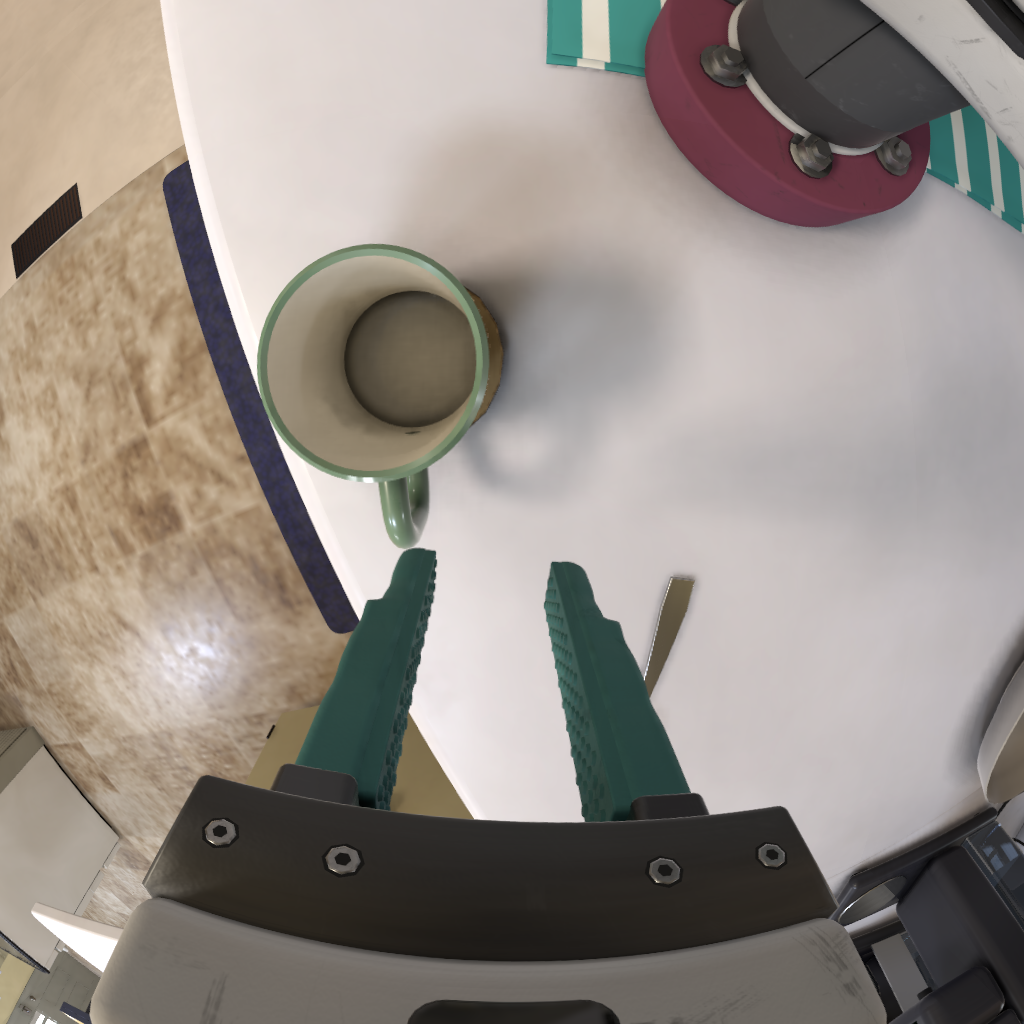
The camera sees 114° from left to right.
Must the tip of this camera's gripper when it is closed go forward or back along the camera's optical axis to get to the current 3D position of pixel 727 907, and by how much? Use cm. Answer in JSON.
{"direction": "back", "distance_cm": 12.4}

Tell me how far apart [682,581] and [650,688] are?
0.258ft

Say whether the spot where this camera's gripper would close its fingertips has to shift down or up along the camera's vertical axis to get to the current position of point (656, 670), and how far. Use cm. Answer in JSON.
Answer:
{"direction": "down", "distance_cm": 8.0}

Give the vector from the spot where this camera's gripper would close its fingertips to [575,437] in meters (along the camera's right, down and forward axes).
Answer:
(0.040, -0.061, 0.101)

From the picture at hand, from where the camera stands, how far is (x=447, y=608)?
11.69 inches

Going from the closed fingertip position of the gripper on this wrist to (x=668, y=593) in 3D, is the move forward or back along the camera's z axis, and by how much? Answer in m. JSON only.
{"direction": "forward", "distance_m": 0.128}

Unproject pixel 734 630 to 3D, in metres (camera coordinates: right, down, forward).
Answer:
(0.145, 0.077, 0.308)

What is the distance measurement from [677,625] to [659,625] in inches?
0.47

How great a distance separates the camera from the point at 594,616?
0.426ft

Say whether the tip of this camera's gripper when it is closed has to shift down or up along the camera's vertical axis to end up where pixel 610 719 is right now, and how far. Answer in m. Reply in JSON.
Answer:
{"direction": "down", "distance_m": 0.018}

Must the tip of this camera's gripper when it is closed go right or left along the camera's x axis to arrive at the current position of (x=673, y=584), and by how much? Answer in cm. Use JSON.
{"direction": "right", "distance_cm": 10.2}

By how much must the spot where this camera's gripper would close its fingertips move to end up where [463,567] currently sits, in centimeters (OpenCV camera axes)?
(-2.1, 1.0, 12.2)

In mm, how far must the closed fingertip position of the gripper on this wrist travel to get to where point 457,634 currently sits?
148

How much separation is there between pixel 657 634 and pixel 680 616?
0.018 meters

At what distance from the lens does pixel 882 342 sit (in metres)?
0.252

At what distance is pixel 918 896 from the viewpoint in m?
0.398

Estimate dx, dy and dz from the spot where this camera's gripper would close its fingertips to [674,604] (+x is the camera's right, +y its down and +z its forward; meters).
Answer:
(0.104, 0.034, 0.130)

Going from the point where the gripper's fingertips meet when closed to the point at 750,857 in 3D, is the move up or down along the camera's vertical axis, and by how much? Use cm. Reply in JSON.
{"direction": "down", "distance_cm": 2.2}

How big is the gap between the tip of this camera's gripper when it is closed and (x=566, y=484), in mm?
120

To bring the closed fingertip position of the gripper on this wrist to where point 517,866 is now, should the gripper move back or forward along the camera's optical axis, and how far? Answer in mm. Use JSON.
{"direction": "back", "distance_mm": 118}
